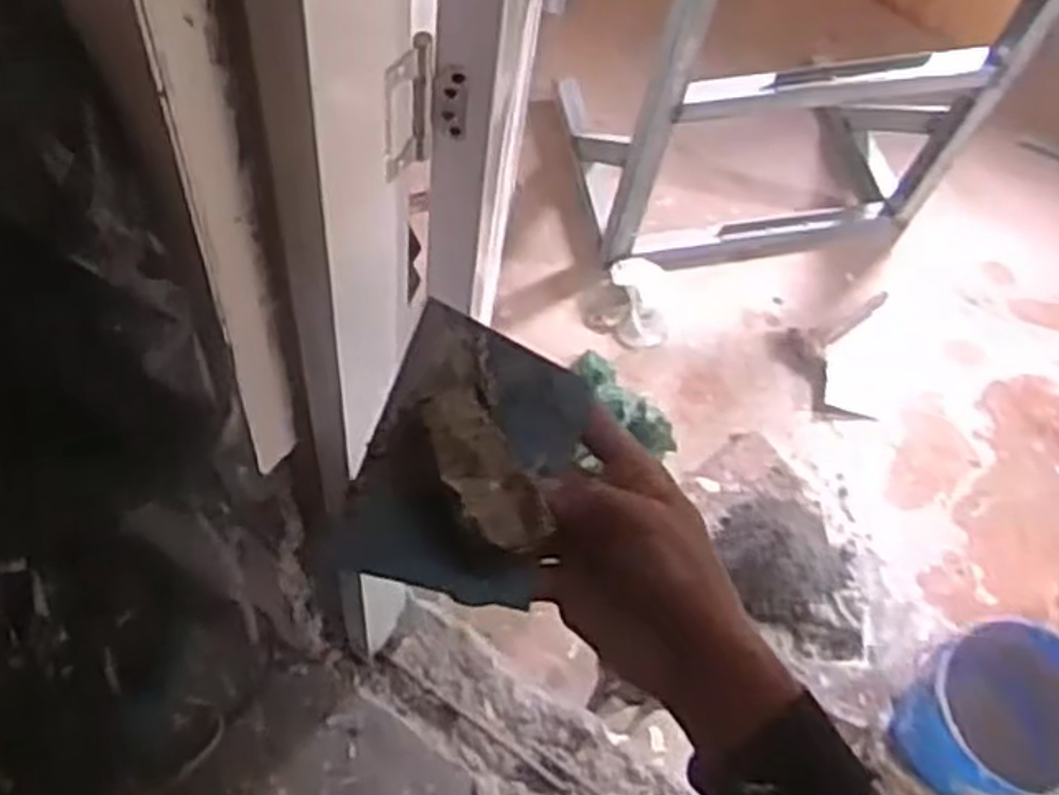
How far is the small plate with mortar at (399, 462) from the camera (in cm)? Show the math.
Opposite edges: (517, 342), (410, 586)
Real size ≈ 12.9 cm
Size in pixels = √((517 − 410)² + (586 − 342)²) = 266 px
Focal length ≈ 1040 px
Distance = focal length × real size / size in pixels = 1040 × 12.9 / 266 = 50.4 cm
